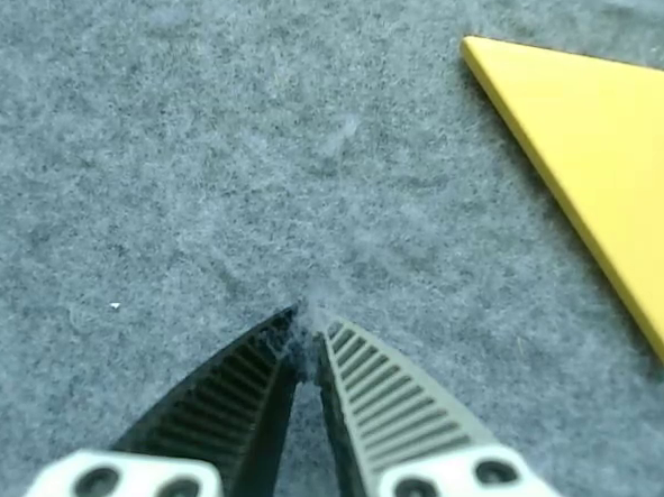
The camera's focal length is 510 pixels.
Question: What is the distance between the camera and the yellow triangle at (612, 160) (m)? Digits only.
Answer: 0.120

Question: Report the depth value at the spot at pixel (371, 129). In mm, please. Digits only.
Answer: 139

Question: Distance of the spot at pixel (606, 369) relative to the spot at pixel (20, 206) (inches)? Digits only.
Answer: 6.8

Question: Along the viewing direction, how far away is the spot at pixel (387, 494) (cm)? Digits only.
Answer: 7.0

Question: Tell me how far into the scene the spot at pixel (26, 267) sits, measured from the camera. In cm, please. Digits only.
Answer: 15.8

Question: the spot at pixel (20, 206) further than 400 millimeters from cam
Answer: no

